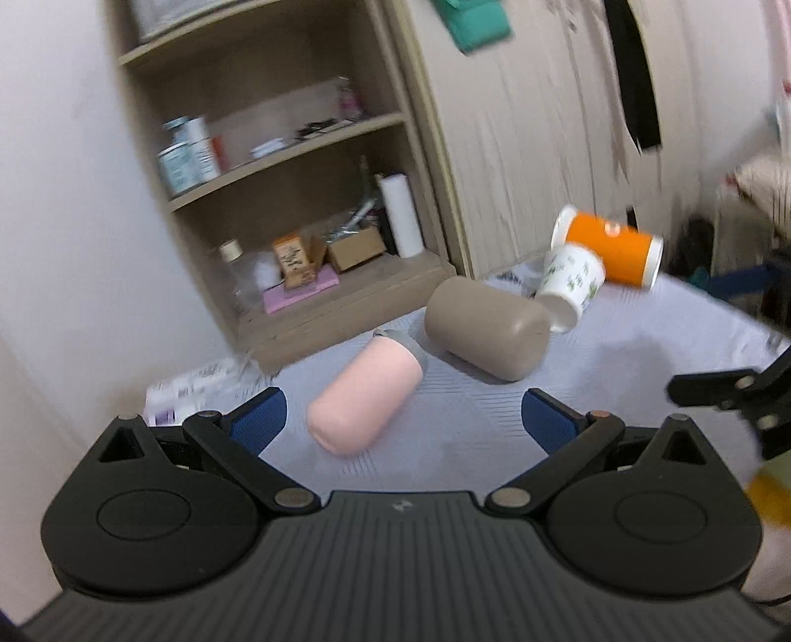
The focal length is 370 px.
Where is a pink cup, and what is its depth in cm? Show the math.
Pixel: (366, 398)
Edge pixels: (343, 370), (394, 416)
Span in the image = √((394 - 343)² + (416 - 370)²) = 69 px
Physical span ≈ 6.0 cm
Depth = focal length × physical span / span in the image = 370 × 6.0 / 69 = 32.2 cm
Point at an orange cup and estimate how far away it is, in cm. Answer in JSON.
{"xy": [611, 247], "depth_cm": 38.0}
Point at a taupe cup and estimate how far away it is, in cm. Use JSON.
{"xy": [487, 334], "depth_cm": 30.4}
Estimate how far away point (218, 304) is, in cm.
66.7
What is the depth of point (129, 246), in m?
0.798
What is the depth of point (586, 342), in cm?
33.8
